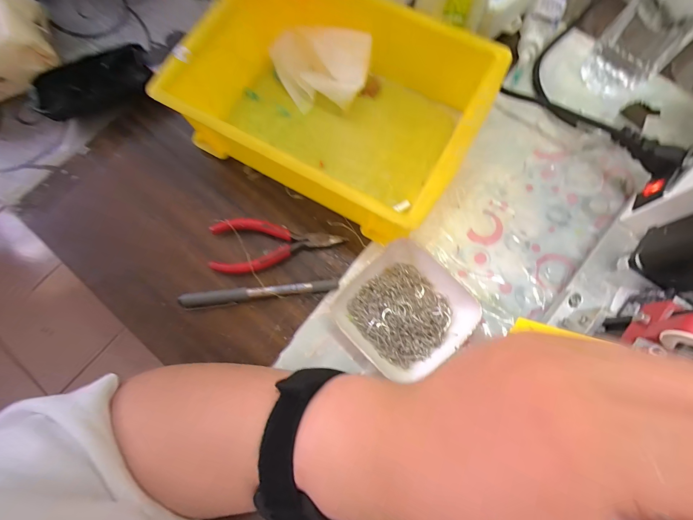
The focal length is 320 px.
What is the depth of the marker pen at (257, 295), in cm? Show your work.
Edge pixels: (178, 302), (338, 285)
True size across the line of sight ≈ 14.1 cm
Size in the image = √((338 − 178)² + (302 − 285)²) = 161 px
Depth = focal length × true size ÷ size in the image = 320 × 14.1 ÷ 161 = 28.0 cm
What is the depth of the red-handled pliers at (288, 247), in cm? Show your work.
Edge pixels: (209, 266), (347, 240)
True size across the line of sight ≈ 12.7 cm
Size in the image = √((347 − 209)² + (266 − 240)²) = 140 px
Depth = focal length × true size ÷ size in the image = 320 × 12.7 ÷ 140 = 29.0 cm
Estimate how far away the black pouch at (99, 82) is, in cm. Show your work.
Edge pixels: (33, 103), (150, 69)
True size across the line of sight ≈ 12.2 cm
Size in the image = √((150 − 33)² + (103 − 69)²) = 122 px
Depth = focal length × true size ÷ size in the image = 320 × 12.2 ÷ 122 = 32.0 cm
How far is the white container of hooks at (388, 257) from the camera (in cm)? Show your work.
Edge pixels: (362, 267), (450, 357)
True size across the line of sight ≈ 10.6 cm
Size in the image = √((450 − 362)² + (357 − 267)²) = 126 px
Depth = focal length × true size ÷ size in the image = 320 × 10.6 ÷ 126 = 26.9 cm
